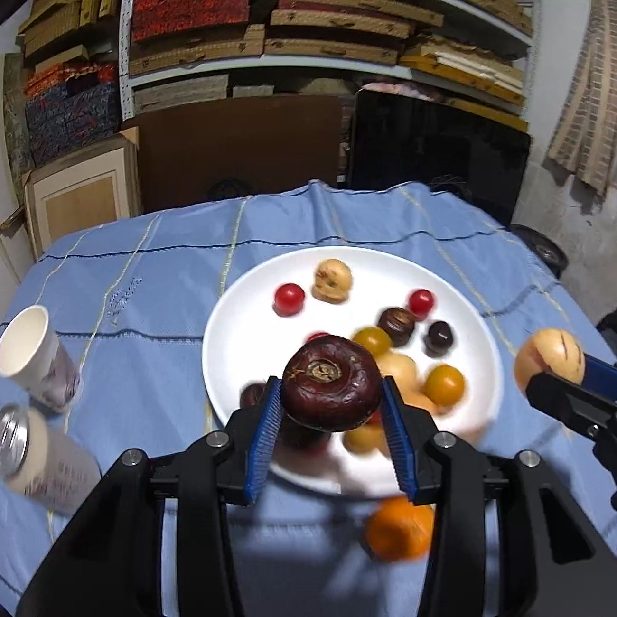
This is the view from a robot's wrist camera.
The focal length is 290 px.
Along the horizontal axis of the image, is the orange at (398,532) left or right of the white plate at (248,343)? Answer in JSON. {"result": "right"}
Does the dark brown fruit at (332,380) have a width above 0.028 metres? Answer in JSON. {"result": true}
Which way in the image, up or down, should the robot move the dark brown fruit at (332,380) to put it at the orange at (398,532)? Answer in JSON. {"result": "down"}
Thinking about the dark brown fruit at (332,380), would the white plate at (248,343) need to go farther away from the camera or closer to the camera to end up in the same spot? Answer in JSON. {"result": "closer"}
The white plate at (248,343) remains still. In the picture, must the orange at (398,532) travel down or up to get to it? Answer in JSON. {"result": "up"}
